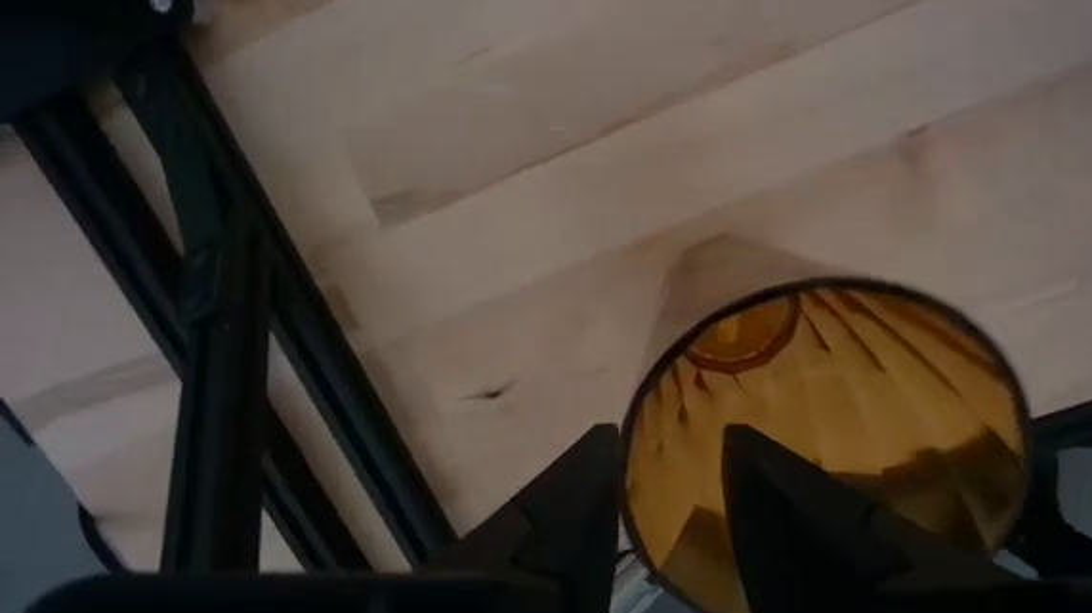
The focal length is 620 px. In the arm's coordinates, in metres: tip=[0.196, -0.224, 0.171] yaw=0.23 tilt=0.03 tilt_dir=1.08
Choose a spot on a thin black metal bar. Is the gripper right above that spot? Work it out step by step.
Thin black metal bar: pixel (58, 126)
Going straight down, the gripper lands at: (629, 263)
Offset right in the picture ≈ -0.246 m
Offset up in the picture ≈ 0.061 m
Picture right, in the arm's axes = (cos(yaw), sin(yaw)) = (cos(0.23), sin(0.23)) = (0.974, 0.228)
Picture up, in the arm's axes = (-sin(yaw), cos(yaw)) = (-0.228, 0.974)
Move = offset right * picture right + offset up * picture up = -0.246 * (0.974, 0.228) + 0.061 * (-0.228, 0.974) = (-0.254, 0.003) m
Goal = tip + move = (0.196, -0.224) + (-0.254, 0.003) = (-0.058, -0.221) m
Length of the move = sqrt((-0.254)^2 + 0.003^2) = 0.254 m
Lined up (within 0.02 m)? 0.254 >= 0.02, so no
